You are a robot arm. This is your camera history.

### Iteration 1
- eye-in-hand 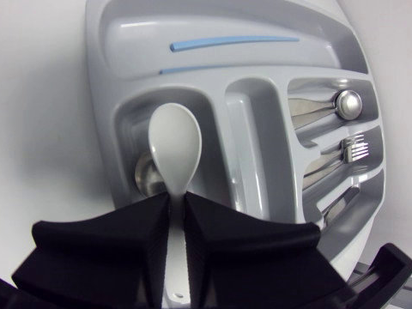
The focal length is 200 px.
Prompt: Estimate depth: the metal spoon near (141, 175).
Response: Around 10.5 cm.

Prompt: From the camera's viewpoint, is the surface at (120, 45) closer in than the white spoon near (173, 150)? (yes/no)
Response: No.


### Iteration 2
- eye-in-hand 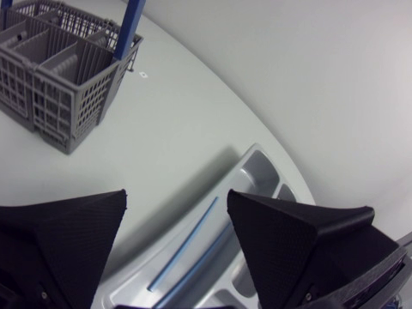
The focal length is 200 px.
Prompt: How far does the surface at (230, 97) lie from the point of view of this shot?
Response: Around 53.2 cm.

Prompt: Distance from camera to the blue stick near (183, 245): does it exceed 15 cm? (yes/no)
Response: Yes.

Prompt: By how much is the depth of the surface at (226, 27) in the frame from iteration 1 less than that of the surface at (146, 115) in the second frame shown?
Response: 15.2 cm.

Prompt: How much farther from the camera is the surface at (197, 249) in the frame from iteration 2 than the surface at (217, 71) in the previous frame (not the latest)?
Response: 13.1 cm.

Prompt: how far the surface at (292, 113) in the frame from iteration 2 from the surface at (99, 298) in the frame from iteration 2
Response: Around 60.1 cm.

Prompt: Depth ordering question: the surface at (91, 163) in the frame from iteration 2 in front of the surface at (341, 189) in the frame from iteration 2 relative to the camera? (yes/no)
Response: Yes.

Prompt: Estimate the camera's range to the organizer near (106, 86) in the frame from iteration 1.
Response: Around 9.3 cm.

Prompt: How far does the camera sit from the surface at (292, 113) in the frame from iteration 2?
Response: Around 53.6 cm.

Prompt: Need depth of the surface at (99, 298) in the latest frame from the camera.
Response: Around 11.8 cm.

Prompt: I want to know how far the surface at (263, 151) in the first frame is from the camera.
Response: Around 14.5 cm.

